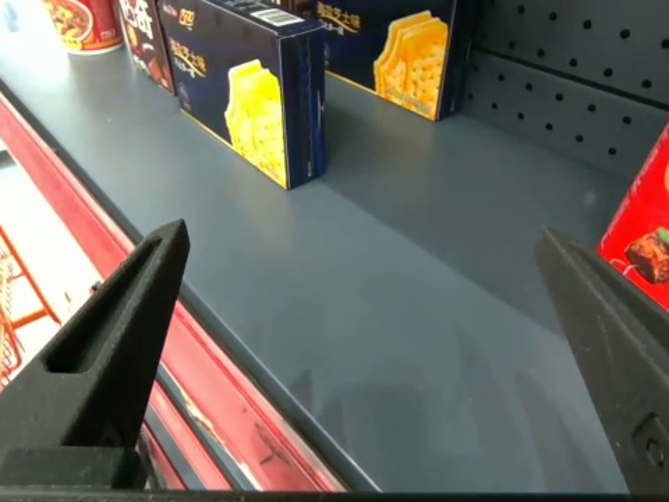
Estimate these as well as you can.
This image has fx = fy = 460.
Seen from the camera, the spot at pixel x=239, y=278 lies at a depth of 28.7 centimeters.
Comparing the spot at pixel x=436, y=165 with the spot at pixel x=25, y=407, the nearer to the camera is the spot at pixel x=25, y=407.
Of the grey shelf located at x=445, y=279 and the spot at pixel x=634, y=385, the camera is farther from the grey shelf located at x=445, y=279.
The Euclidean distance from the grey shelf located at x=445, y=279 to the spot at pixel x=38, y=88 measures 45.8 centimeters.
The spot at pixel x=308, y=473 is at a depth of 21.5 centimeters.
